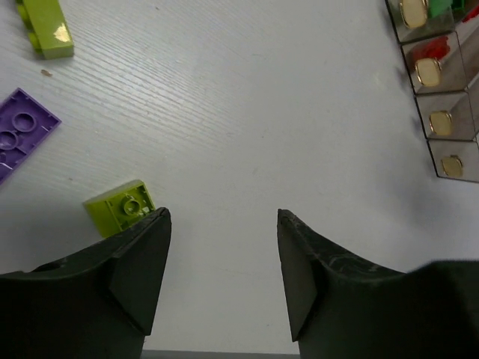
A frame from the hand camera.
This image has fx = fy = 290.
Within the frame, could more equal-width items be lined up side by side to the left of the purple lego at <27, 123> than to its right?
no
Poking the yellow-green brick at <42, 16> so it moves away from the image's vertical centre line: right or left side?
right
To group a napkin with the yellow-green brick at <42, 16>, which side of the photo, left or right, should it be placed on?
left
